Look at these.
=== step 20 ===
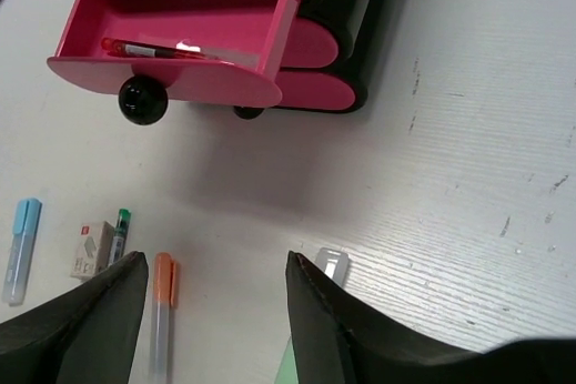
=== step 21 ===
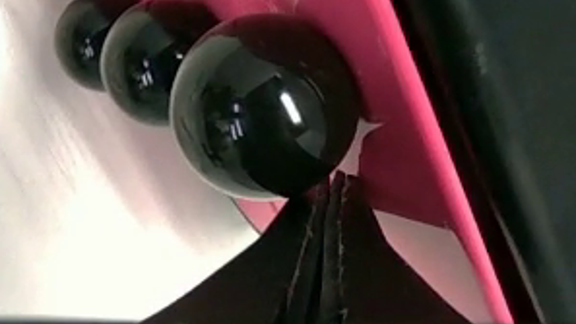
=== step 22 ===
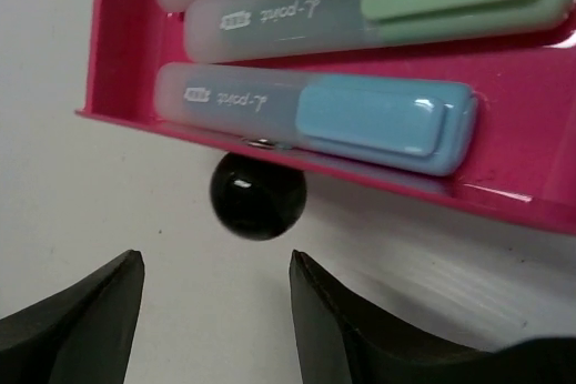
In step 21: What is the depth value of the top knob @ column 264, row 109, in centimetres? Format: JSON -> {"estimate_cm": 11.3}
